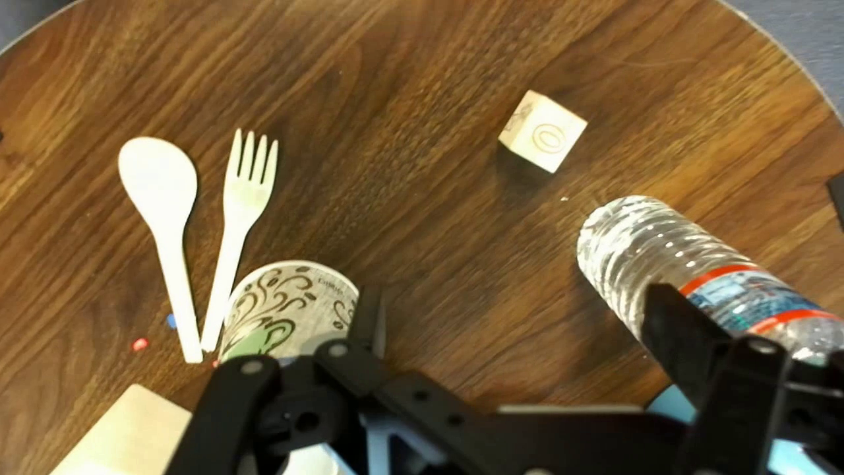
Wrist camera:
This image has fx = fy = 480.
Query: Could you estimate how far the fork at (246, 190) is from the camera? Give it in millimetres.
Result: 269
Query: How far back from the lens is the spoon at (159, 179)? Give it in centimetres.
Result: 25.7
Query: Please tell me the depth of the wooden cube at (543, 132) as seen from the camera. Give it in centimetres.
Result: 24.3
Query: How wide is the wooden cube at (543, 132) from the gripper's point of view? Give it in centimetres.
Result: 3.7
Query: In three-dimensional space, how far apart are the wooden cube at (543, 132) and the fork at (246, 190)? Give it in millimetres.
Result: 163
